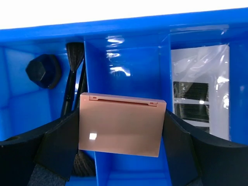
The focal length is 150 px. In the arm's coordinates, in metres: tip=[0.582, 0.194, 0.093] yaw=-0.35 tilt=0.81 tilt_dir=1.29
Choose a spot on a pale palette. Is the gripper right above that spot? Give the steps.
Pale palette: at (121, 126)
Where the gripper would land: (121, 111)
Error right in the image ~ 0.002 m
Error up in the image ~ -0.010 m
Image right, in the arm's axes = (cos(yaw), sin(yaw)) = (cos(-0.35), sin(-0.35)) = (0.939, -0.343)
Image up, in the arm's axes = (-sin(yaw), cos(yaw)) = (0.343, 0.939)
Move = error right * image right + error up * image up = 0.002 * (0.939, -0.343) + (-0.010) * (0.343, 0.939) = (-0.002, -0.010) m
New position = tip + move = (0.582, 0.194) + (-0.002, -0.010) = (0.580, 0.184) m
Length of the move = sqrt((-0.002)**2 + (-0.010)**2) = 0.010 m
Lined up (within 0.02 m)? 0.010 < 0.02, so yes
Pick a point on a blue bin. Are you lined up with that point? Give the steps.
Blue bin: at (128, 27)
Where the gripper would land: (121, 111)
Error right in the image ~ 0.007 m
Error up in the image ~ 0.073 m
Image right, in the arm's axes = (cos(yaw), sin(yaw)) = (cos(-0.35), sin(-0.35)) = (0.939, -0.343)
Image up, in the arm's axes = (-sin(yaw), cos(yaw)) = (0.343, 0.939)
Move = error right * image right + error up * image up = 0.007 * (0.939, -0.343) + 0.073 * (0.343, 0.939) = (0.032, 0.066) m
New position = tip + move = (0.582, 0.194) + (0.032, 0.066) = (0.614, 0.260) m
Length of the move = sqrt(0.032**2 + 0.066**2) = 0.073 m
Lined up (within 0.02 m)? 0.073 >= 0.02, so no
